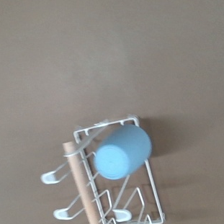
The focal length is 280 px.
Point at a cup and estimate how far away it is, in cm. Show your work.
Position in the image: (122, 153)
Edge pixels: (107, 137), (137, 168)
Apparent size = √((137 − 107)² + (168 − 137)²) = 43 px
Actual size ≈ 6.6 cm
Depth = focal length × actual size ÷ apparent size = 280 × 6.6 ÷ 43 = 43.0 cm
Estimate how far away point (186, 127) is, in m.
0.509
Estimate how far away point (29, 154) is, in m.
0.647
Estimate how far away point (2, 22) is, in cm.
56.4
